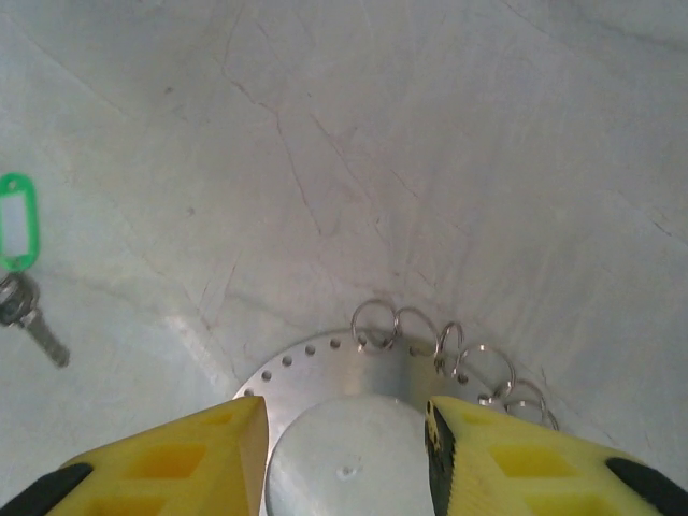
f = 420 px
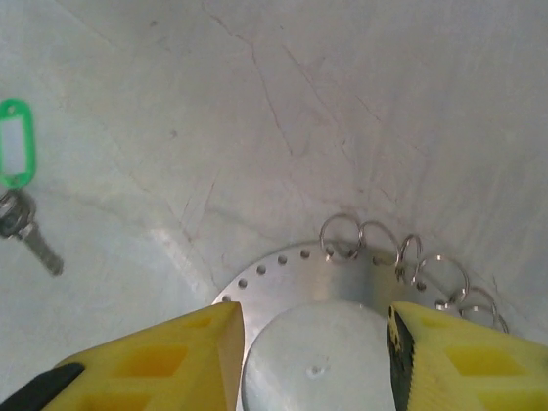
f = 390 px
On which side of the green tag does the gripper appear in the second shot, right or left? right
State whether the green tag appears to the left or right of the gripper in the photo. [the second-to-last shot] left
